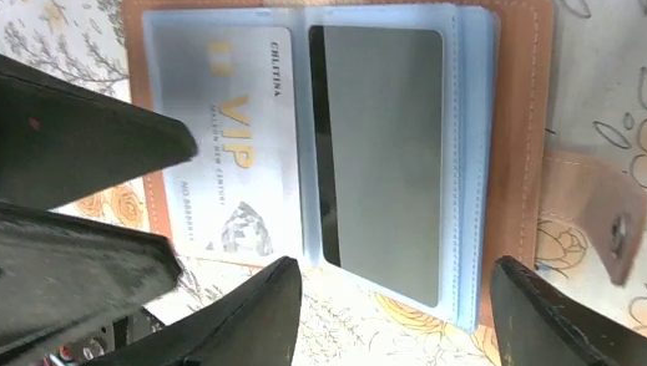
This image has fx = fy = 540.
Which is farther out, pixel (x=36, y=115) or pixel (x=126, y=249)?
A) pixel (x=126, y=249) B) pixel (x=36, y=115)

B

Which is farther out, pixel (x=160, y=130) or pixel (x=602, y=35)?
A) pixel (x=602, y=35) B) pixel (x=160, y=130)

B

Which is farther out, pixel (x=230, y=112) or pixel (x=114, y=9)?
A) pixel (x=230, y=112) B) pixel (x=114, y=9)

B

